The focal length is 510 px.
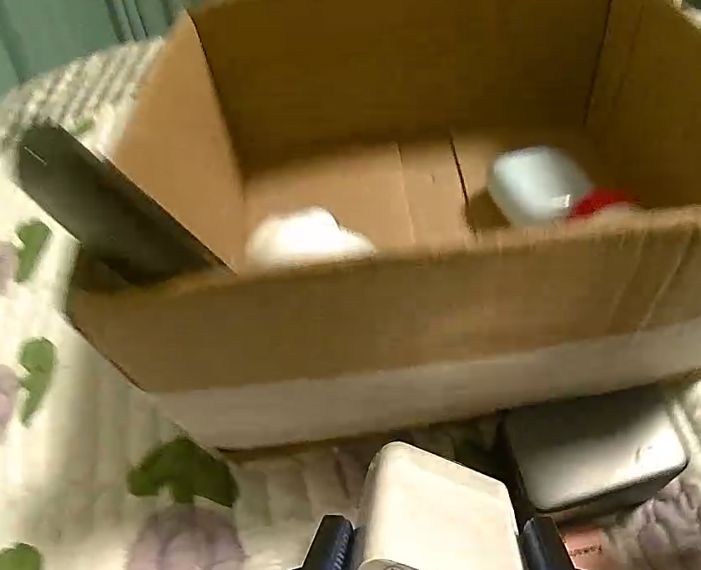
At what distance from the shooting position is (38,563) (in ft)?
0.506

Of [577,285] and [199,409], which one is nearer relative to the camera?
[577,285]

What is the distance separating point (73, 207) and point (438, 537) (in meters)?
0.101

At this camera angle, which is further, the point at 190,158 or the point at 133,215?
the point at 190,158

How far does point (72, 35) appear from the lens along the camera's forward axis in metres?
1.489

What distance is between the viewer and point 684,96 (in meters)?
0.181

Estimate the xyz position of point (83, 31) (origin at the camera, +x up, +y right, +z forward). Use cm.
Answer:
(99.8, -102.1, 157.3)

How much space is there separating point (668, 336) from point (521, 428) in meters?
0.059

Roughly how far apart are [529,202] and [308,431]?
0.464ft

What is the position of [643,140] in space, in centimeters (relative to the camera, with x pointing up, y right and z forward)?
(8.1, 14.2, 22.3)

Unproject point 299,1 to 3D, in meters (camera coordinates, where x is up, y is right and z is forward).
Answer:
(0.141, -0.030, 0.225)

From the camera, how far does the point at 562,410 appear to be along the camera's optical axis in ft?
0.536

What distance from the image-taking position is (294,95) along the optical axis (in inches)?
10.50

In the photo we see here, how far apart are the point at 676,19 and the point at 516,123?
0.407 ft

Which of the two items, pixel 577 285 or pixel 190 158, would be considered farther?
pixel 190 158

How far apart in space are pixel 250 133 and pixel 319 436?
18.6 cm

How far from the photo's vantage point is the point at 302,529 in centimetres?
16.9

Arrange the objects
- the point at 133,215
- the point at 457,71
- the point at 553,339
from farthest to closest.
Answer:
the point at 457,71 → the point at 553,339 → the point at 133,215

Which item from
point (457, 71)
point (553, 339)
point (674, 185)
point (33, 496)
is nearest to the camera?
point (553, 339)

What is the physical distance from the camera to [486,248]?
0.100 metres

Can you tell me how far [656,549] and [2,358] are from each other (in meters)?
0.320

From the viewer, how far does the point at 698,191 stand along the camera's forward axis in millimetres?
181

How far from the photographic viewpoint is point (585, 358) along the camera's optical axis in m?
0.138
